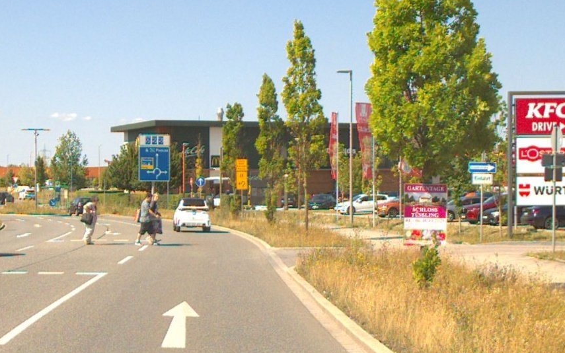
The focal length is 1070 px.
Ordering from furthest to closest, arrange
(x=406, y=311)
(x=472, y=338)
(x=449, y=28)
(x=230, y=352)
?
(x=449, y=28), (x=406, y=311), (x=230, y=352), (x=472, y=338)

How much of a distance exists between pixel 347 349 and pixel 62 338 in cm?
305

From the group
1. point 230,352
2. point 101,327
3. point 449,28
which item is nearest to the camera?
point 230,352

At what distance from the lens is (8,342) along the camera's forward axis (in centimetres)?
1096

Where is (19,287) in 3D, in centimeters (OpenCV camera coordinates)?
(-435, 176, 1731)

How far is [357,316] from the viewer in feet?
43.3

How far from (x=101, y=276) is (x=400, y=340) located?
33.8 ft

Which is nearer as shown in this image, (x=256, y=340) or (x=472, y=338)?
(x=472, y=338)

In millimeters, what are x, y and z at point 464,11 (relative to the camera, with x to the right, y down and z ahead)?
(2635, -2298, 15974)

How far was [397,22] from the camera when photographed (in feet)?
50.2

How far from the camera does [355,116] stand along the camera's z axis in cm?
5856

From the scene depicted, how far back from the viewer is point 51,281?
18865 mm

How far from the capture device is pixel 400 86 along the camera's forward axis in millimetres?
15312

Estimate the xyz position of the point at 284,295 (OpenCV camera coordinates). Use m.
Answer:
(0.03, 1.81, 17.15)

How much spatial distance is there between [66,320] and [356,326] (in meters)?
3.59

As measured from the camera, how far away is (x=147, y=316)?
13647 mm

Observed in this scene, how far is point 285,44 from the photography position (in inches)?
1425

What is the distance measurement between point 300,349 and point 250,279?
9.23 meters

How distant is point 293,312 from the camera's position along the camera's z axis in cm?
1445

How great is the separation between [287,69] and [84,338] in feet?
84.3

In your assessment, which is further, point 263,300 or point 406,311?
point 263,300

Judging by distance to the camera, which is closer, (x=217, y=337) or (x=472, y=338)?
(x=472, y=338)

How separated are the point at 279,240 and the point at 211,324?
21.4 meters
